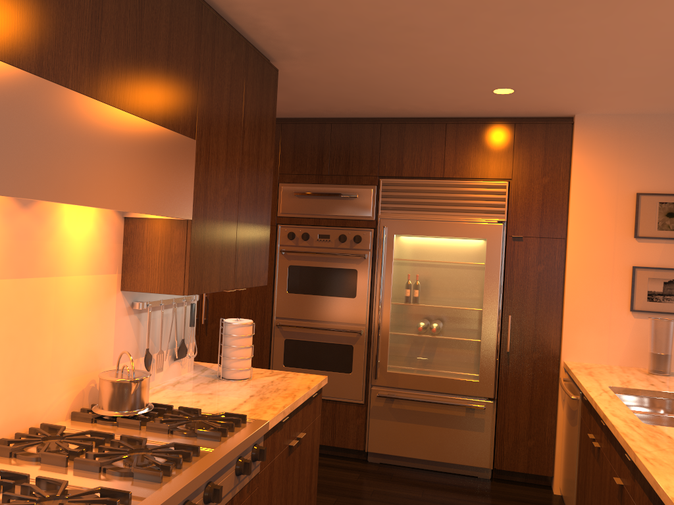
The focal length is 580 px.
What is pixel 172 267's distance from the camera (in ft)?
7.70

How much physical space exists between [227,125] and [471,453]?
9.49 ft

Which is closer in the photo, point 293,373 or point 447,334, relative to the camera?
point 293,373

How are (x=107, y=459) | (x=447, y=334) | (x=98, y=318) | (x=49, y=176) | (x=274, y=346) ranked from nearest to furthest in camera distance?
(x=49, y=176)
(x=107, y=459)
(x=98, y=318)
(x=447, y=334)
(x=274, y=346)

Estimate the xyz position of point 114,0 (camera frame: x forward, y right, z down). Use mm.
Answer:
(1784, -681, -770)

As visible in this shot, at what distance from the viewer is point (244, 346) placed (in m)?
2.88

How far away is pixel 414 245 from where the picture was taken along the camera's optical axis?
14.0 feet

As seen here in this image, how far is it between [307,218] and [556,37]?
231 centimetres

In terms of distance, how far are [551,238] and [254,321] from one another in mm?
2287

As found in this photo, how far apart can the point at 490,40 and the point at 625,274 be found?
2038 millimetres

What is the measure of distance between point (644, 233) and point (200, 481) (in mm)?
3332

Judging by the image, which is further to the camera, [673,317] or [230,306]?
[230,306]

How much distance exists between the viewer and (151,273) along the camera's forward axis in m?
2.37

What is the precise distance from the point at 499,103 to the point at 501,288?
126 centimetres

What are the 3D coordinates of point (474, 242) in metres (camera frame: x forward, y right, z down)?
(4.16, 0.98, -0.07)

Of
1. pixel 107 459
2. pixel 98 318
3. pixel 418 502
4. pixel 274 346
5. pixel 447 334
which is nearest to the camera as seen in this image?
pixel 107 459

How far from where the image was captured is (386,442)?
428cm

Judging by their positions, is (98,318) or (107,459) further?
(98,318)

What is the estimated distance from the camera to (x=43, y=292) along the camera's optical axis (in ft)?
6.50

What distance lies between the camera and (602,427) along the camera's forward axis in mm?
2773

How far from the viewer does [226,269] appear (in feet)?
8.75

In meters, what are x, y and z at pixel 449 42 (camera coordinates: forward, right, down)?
(2.74, 0.53, -0.99)

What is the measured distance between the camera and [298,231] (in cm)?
446
